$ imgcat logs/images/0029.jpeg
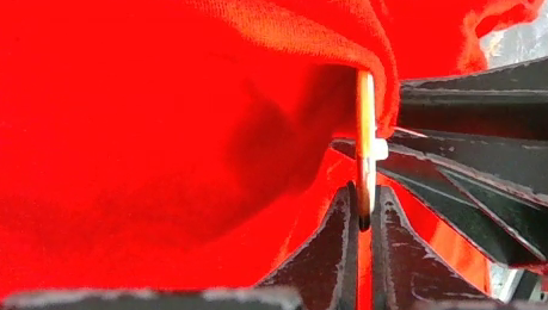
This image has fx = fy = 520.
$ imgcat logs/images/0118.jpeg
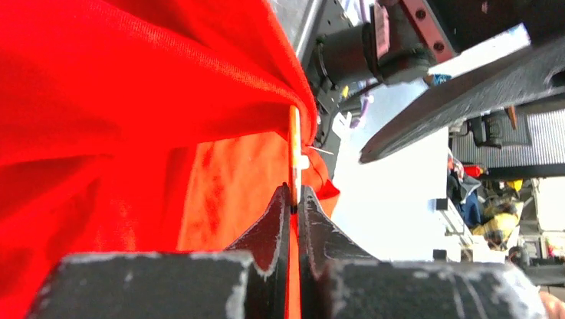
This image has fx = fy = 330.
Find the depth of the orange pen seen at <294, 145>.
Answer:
112 mm
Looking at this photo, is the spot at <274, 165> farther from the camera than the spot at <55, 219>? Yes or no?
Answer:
yes
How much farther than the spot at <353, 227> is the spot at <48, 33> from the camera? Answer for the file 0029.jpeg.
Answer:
20 mm
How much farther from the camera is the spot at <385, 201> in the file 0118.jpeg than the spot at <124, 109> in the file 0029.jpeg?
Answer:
351 mm
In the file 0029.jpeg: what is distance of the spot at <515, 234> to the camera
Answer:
153 mm
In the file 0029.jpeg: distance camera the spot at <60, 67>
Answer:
135 mm
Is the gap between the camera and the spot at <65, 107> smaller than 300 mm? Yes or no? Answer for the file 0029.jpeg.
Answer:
yes
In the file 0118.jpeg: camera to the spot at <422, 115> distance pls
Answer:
131 mm
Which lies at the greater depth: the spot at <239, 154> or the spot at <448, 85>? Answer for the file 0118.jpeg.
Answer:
the spot at <239, 154>
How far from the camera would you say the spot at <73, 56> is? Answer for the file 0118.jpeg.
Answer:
110 mm
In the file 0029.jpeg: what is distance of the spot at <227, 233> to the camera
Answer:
159 mm
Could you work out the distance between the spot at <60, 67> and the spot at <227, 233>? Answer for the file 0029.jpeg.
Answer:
63 mm
